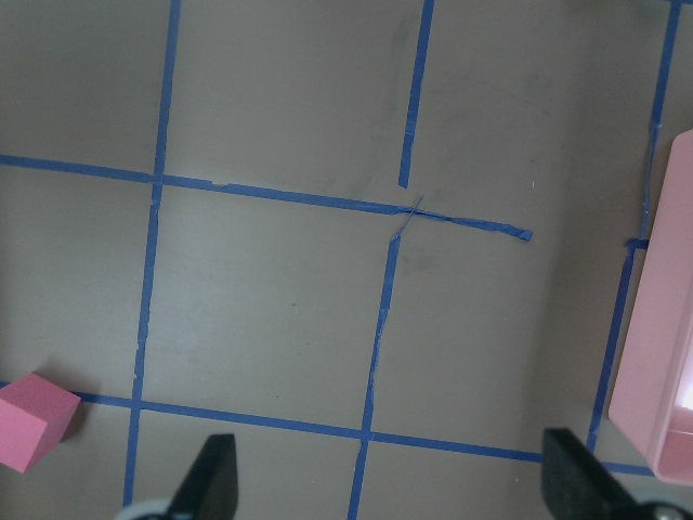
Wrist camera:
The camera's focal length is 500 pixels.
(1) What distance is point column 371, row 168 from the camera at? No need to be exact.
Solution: 50 centimetres.
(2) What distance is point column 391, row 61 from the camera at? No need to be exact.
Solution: 49 centimetres.
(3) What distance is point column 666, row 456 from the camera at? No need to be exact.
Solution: 47 centimetres.
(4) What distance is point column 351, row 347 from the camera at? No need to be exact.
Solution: 52 centimetres.
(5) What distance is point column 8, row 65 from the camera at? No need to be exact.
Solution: 49 centimetres.
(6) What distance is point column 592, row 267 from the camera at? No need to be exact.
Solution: 51 centimetres.
